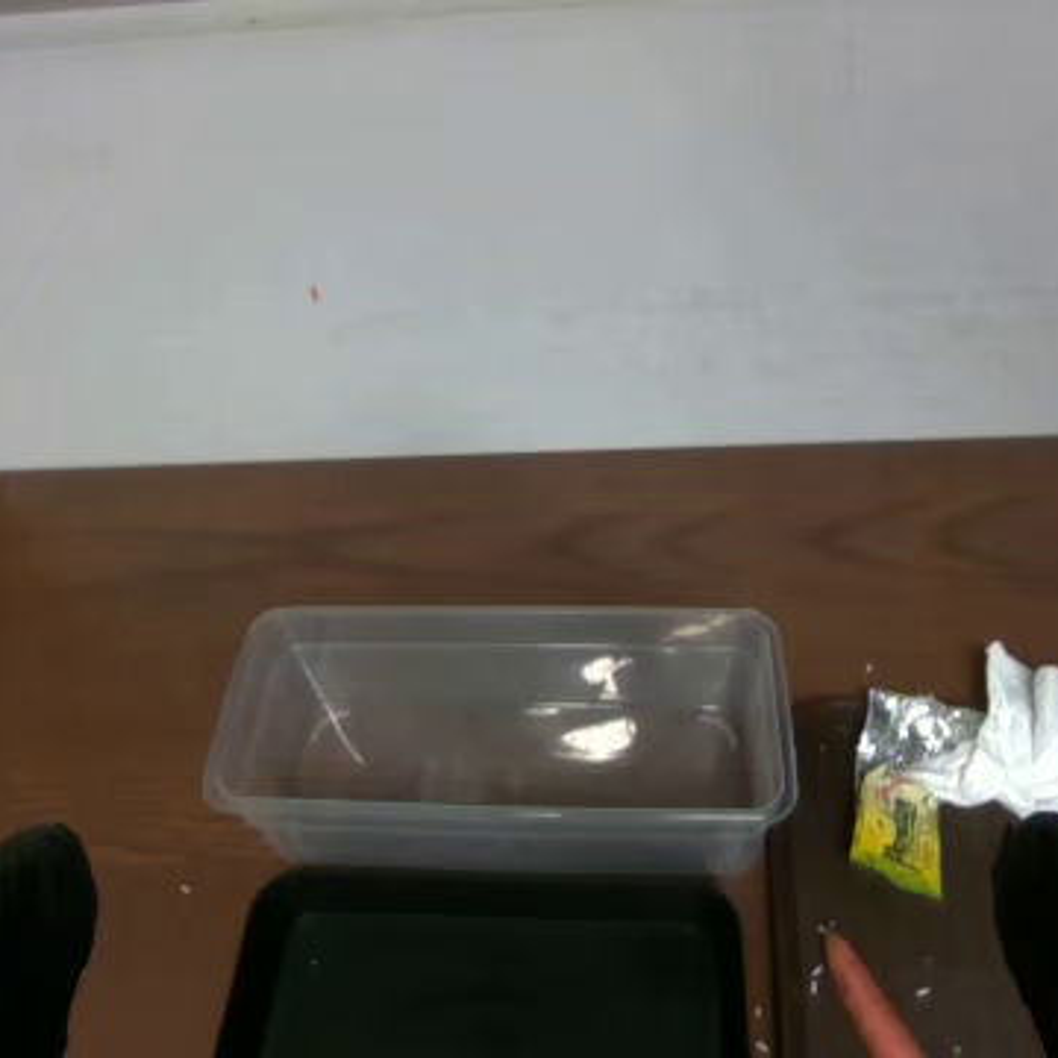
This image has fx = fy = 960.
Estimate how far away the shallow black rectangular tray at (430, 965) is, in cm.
53.2
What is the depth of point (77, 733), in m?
0.67
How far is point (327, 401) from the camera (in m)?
0.78
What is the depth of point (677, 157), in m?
0.61
